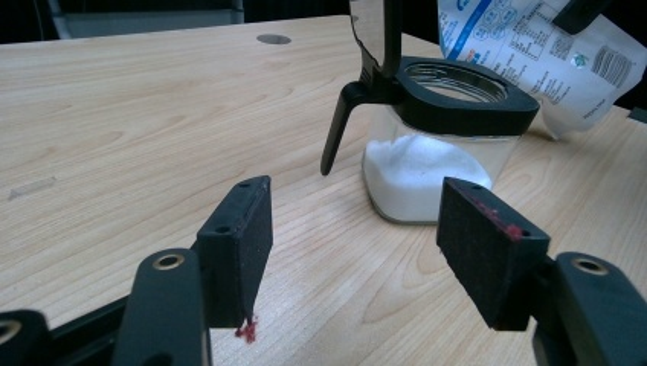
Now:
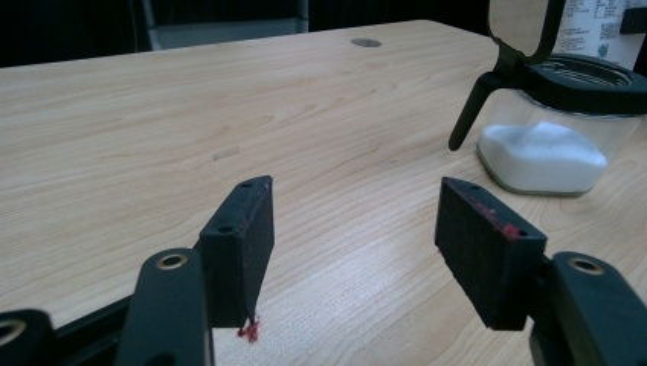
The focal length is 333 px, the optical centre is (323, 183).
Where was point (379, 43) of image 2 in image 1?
[289, 40]
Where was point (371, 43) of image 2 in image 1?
[281, 40]
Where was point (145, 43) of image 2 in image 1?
[52, 31]
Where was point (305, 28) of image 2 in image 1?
[241, 20]
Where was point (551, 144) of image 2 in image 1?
[428, 168]
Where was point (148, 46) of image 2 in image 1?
[56, 35]
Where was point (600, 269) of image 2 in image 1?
on the gripper
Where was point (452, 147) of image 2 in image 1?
[323, 171]
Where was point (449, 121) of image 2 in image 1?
hidden
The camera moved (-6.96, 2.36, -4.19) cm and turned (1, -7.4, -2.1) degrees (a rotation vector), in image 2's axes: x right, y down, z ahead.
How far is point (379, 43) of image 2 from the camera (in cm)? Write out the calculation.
Same point in image 1: (289, 40)
Lens distortion: small
With the camera's turn undone = (289, 40) rotated by (-1, 7.4, 2.1) degrees = (337, 47)
Disparity in x = 337 - 379 = -42 px
Pixels from centre = 337 - 323 = 14 px
Depth = (focal length * move right - pixels from centre * move ahead) / disparity = (333 * (-6.96) - 14 * (-4.19)) / (-42) = (-2317.68 - (-58.66)) / (-42) = -2259.02 / (-42) = 53.8 cm
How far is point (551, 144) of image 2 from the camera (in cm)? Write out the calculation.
Same point in image 1: (428, 168)
Lens distortion: small
With the camera's turn undone = (428, 168) rotated by (-1, 7.4, 2.1) degrees = (478, 178)
Disparity in x = 478 - 551 = -73 px
Pixels from centre = 478 - 323 = 155 px
Depth = (focal length * move right - pixels from centre * move ahead) / disparity = (333 * (-6.96) - 155 * (-4.19)) / (-73) = (-2317.68 - (-649.45)) / (-73) = -1668.23 / (-73) = 22.9 cm
